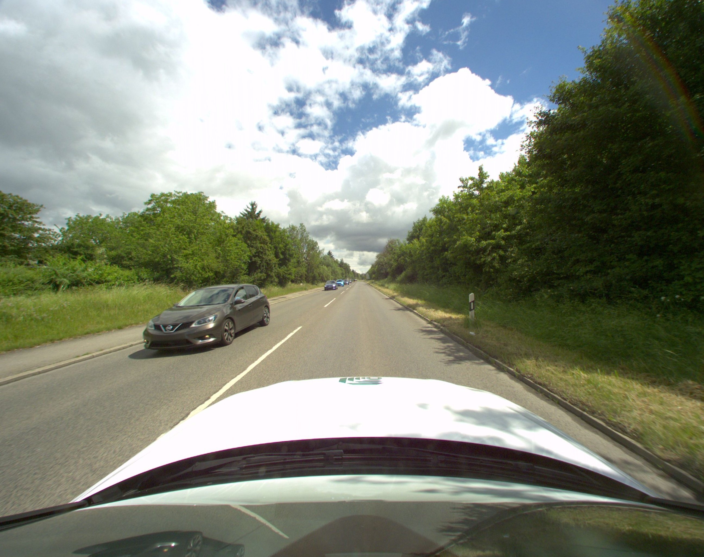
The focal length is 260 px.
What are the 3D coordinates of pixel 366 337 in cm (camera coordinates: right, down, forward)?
(25, 154, 684)

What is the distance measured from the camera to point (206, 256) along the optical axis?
68.5 ft

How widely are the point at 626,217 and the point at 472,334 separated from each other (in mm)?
4925

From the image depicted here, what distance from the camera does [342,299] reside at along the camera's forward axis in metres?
19.3

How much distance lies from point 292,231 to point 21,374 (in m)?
55.5

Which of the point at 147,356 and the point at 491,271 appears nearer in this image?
the point at 147,356

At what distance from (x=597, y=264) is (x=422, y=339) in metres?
5.78

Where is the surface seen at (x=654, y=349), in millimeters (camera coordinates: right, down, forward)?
(4672, 1123, 4136)

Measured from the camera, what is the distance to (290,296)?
2698 centimetres

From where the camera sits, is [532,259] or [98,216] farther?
[98,216]

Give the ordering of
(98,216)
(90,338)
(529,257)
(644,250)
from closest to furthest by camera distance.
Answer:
(644,250)
(90,338)
(529,257)
(98,216)

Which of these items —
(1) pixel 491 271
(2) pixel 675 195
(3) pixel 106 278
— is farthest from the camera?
(3) pixel 106 278

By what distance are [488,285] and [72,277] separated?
71.1ft

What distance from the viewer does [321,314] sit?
1136cm

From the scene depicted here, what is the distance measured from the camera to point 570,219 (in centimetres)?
817

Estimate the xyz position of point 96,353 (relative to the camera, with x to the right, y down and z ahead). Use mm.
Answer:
(-6144, 1786, 6206)

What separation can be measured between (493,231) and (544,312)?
710 cm

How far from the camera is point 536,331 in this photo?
248 inches

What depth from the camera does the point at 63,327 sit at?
9.37 meters

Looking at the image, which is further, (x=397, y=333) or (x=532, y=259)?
(x=532, y=259)

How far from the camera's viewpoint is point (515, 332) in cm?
726

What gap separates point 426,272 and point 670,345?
67.2 ft

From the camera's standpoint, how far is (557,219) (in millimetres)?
8526
